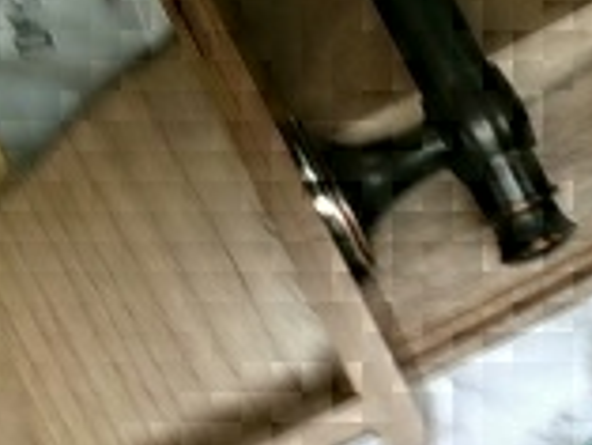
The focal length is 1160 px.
Q1. In this picture, how far from the camera is the point at x=213, y=352?
A1. 38.7 centimeters

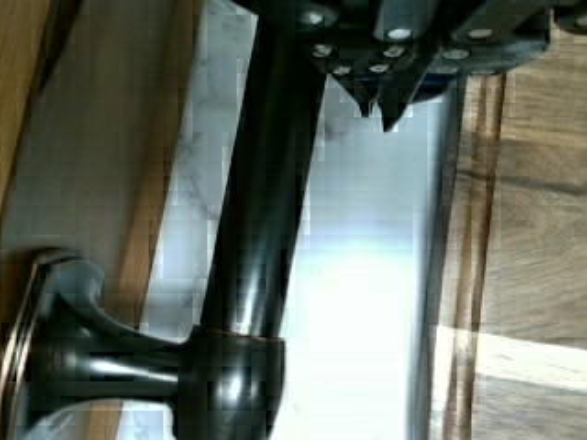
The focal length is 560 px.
Q2. In this picture, how far from the camera is the point at x=516, y=88?
A2. 21.6 centimeters

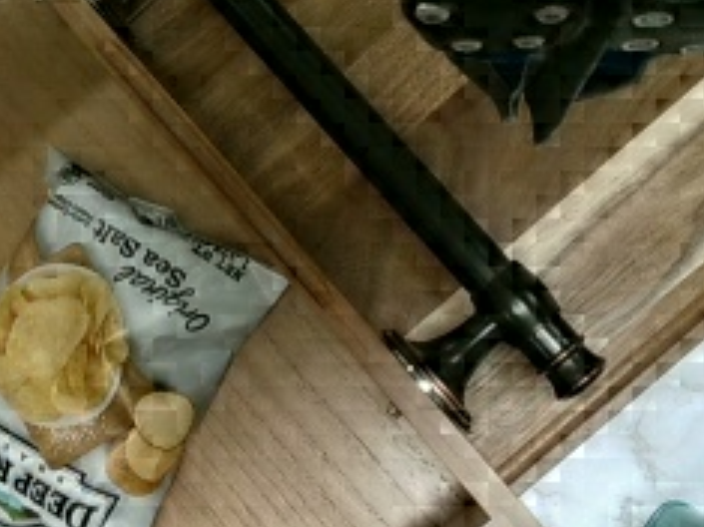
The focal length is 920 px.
Q3. In this picture, how far from the camera is the point at x=495, y=513?
A3. 32.8 centimeters

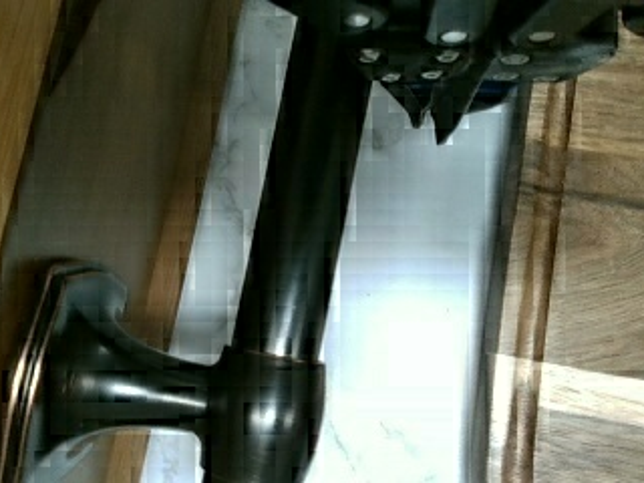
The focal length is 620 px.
Q4. In this picture, how far from the camera is the point at x=526, y=218?
A4. 20.7 centimeters

